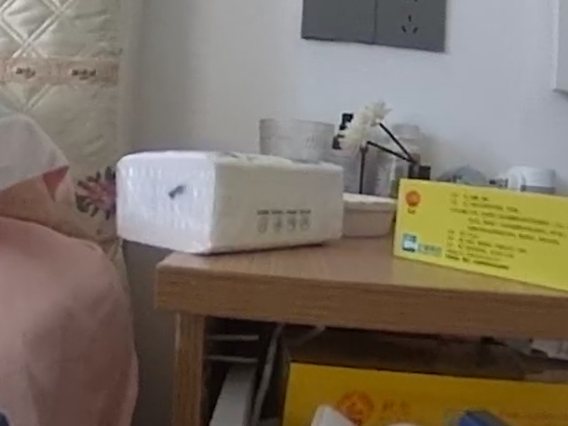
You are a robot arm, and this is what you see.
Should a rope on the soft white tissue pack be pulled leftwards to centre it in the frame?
No
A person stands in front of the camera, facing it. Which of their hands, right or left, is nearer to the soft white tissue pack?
Right
